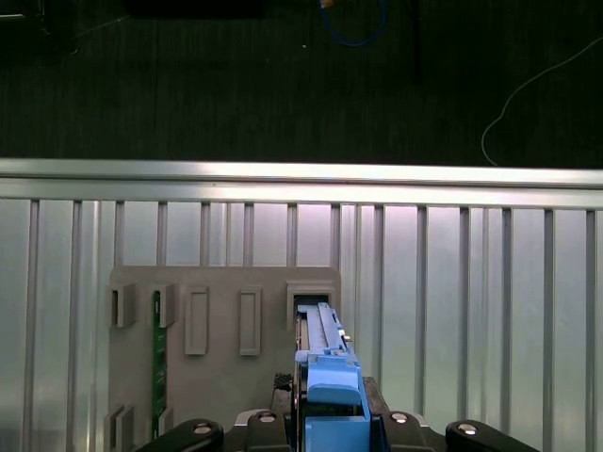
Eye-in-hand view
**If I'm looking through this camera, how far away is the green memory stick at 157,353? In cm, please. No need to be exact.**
31 cm

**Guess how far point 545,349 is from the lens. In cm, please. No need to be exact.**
34 cm

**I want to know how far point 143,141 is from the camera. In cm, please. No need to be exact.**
113 cm

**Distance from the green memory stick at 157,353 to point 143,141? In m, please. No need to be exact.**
0.97 m

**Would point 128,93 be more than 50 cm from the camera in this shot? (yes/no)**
yes

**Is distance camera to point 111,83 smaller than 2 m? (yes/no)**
yes

